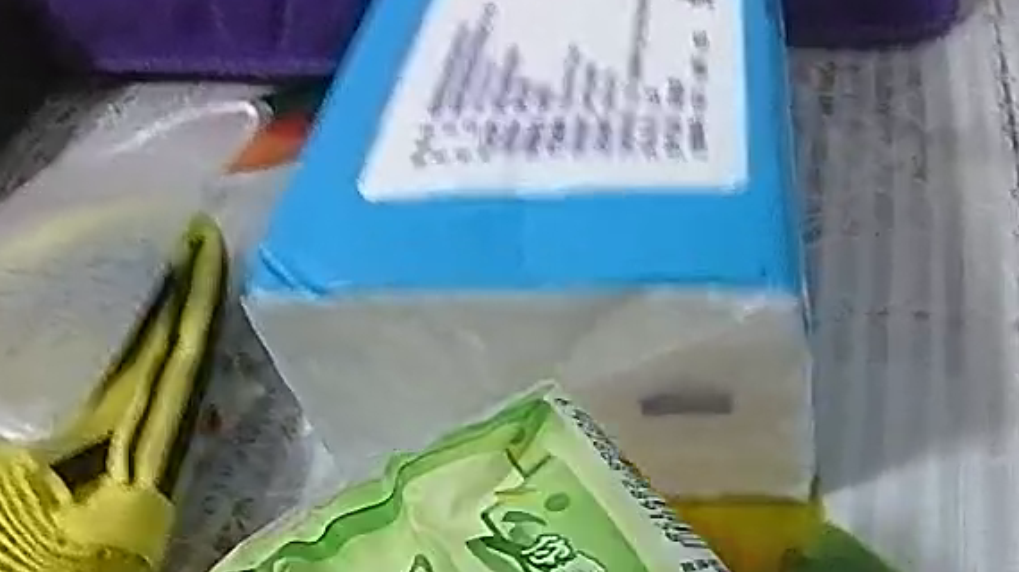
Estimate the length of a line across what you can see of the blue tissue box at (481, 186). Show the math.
True size: about 8.7 cm
Endpoints: (284, 194), (795, 174)
Size in pixels = sqrt((795 - 284)^2 + (194 - 174)^2) = 511 px
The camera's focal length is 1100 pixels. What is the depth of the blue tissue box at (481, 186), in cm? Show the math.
Depth = focal length * true size / size in pixels = 1100 * 8.7 / 511 = 18.7 cm
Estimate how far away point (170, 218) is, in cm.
23.6
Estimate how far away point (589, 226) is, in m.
0.168
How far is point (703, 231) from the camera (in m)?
0.165
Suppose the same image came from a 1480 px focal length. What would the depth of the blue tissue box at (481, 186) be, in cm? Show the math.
Depth = focal length * true size / size in pixels = 1480 * 8.7 / 511 = 25.2 cm
